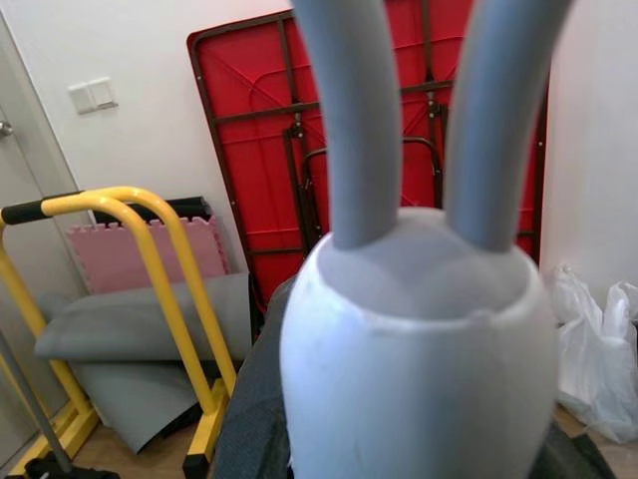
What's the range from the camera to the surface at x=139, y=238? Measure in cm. That's 98.4 cm.
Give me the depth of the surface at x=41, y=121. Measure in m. I'd say 1.310 m.
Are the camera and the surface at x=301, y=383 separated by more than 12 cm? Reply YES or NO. NO
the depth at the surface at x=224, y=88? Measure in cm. Its depth is about 109.0 cm.
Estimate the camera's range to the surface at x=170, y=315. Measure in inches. That's 41.7 in.
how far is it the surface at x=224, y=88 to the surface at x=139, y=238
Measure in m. The distance is about 0.458 m.
